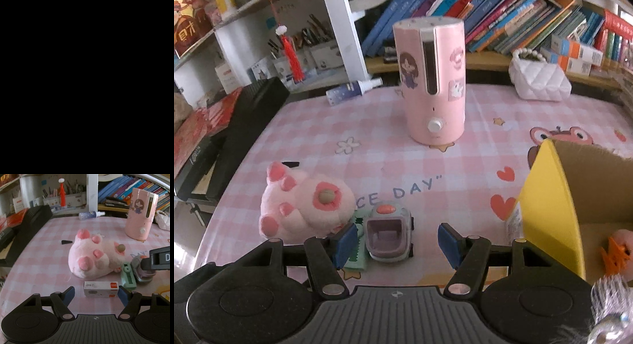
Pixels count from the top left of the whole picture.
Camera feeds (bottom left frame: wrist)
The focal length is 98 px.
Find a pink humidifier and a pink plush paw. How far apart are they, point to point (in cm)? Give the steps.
Pink humidifier: at (142, 214), depth ≈ 23.2 cm
Pink plush paw: at (95, 259), depth ≈ 15.0 cm
Difference in the image plane ≈ 18.8 cm
Depth difference = 23.2 − 15.0 = 8.2 cm
Distance = √(difference in the image plane² + depth difference²) = √(18.8² + 8.2²) = 20.5 cm
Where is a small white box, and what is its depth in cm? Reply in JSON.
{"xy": [101, 289], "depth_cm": 14.8}
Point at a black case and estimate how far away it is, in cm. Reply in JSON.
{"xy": [29, 226], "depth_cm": 29.0}
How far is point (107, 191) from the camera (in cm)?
40.4
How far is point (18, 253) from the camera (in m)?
0.236
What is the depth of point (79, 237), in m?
0.166
